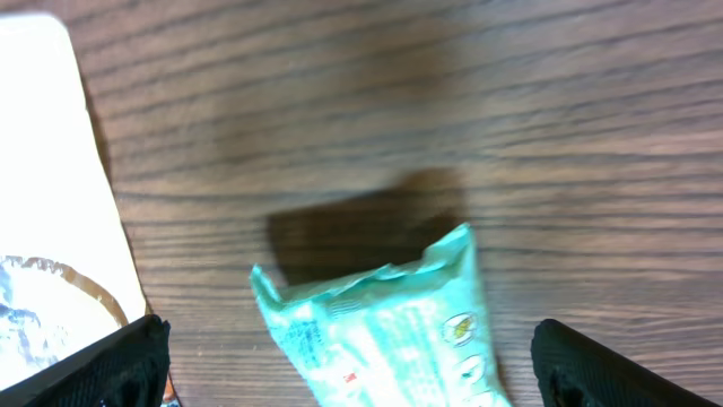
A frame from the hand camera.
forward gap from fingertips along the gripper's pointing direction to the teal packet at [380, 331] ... 0.014 metres
